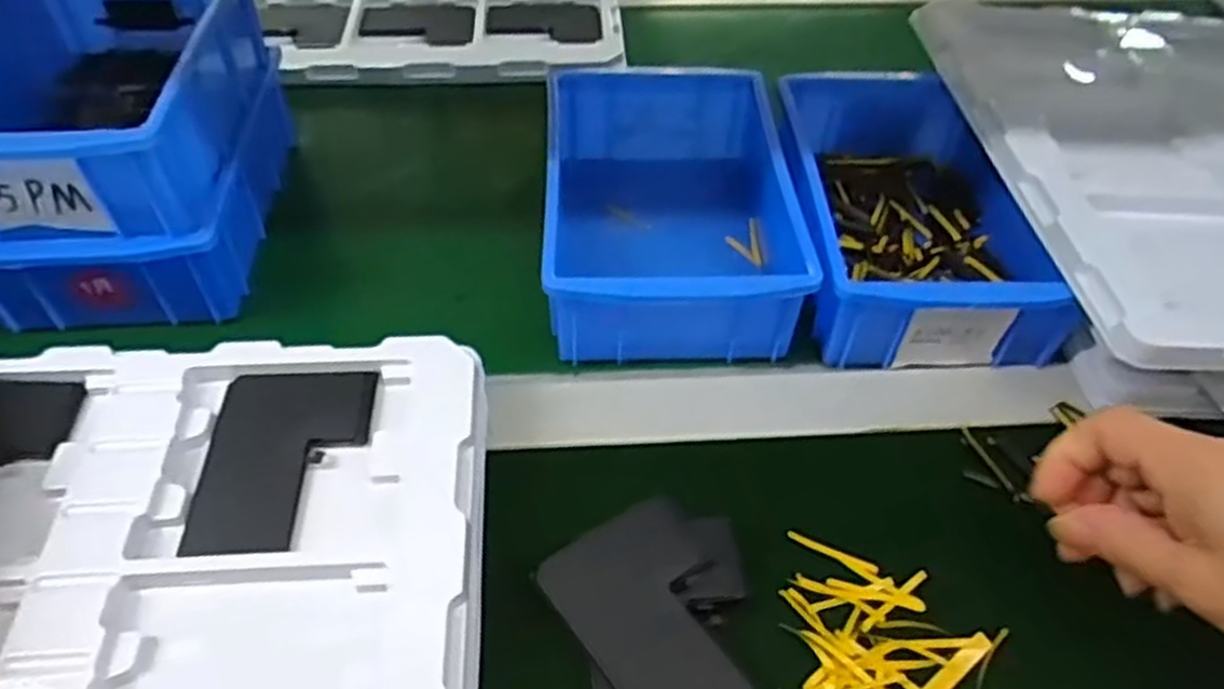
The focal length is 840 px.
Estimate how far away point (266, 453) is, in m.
0.352
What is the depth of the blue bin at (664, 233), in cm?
48.1
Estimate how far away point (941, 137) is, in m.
0.453
